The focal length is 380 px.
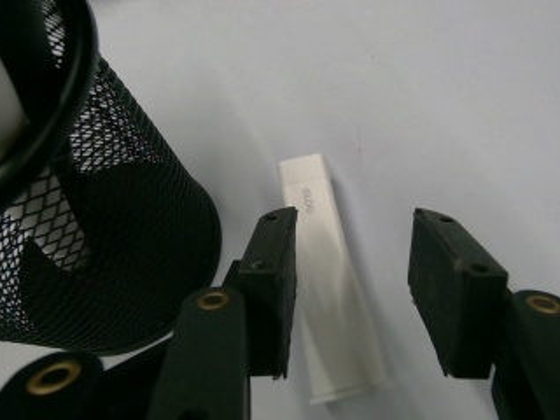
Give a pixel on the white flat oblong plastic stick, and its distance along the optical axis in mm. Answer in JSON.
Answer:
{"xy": [331, 298], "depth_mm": 124}

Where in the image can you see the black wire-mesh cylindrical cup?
(77, 254)

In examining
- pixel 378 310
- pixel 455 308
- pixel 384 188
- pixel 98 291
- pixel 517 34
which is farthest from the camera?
pixel 517 34

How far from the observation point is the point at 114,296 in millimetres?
126

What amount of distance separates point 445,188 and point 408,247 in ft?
0.106

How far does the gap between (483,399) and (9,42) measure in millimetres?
160

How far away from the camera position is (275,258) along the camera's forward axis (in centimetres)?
8.1

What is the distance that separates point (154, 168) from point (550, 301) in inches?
4.41

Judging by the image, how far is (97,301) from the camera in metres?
0.123

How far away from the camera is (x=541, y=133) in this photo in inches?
6.36

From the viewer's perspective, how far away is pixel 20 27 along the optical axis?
0.073 metres

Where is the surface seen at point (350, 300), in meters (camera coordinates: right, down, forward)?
(0.024, 0.030, 0.124)

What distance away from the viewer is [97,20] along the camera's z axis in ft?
0.781

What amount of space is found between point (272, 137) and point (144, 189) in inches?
2.99

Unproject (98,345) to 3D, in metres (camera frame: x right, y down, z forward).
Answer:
(-0.064, 0.048, 0.141)

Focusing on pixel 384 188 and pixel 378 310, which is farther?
pixel 384 188

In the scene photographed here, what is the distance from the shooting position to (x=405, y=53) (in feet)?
0.630

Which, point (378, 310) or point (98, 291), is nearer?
point (98, 291)

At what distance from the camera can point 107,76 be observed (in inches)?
4.21
